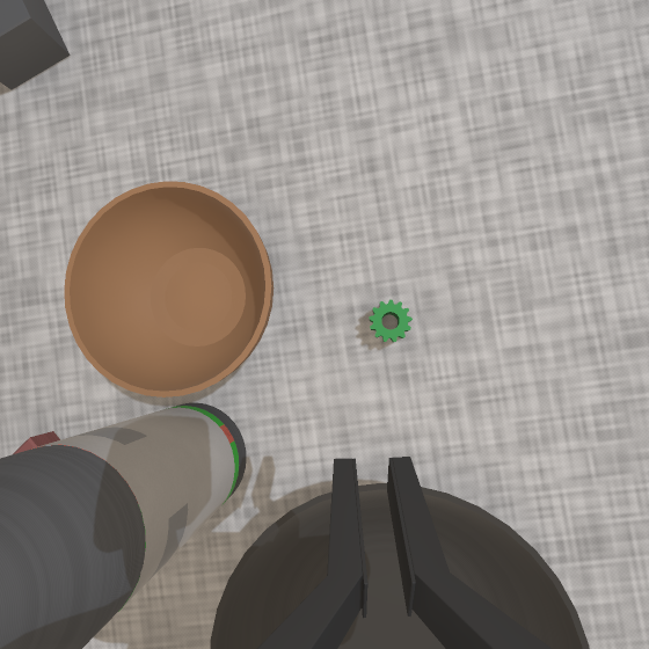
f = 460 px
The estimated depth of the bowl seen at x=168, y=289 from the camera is 28cm.
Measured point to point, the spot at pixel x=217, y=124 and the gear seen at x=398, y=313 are 16cm apart.
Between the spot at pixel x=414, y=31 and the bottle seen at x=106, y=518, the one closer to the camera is the bottle seen at x=106, y=518.
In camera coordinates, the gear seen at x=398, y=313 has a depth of 24cm.
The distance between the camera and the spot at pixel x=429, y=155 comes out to 27cm.
